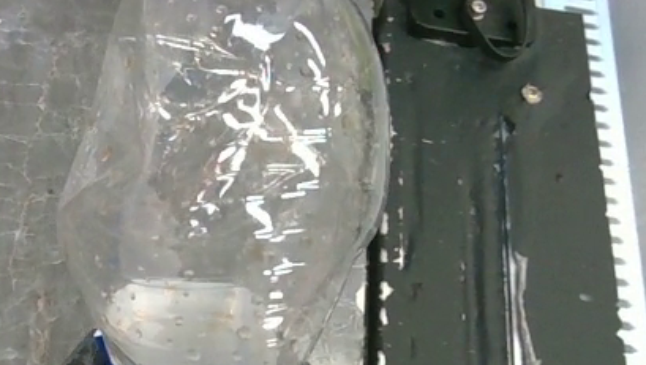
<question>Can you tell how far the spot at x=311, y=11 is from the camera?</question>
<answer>9.9 cm</answer>
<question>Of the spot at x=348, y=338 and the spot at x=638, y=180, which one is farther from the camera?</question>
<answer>The spot at x=638, y=180</answer>
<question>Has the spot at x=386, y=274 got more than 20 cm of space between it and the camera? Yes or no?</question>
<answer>Yes</answer>
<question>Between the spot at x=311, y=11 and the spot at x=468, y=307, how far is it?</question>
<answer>24.6 cm</answer>
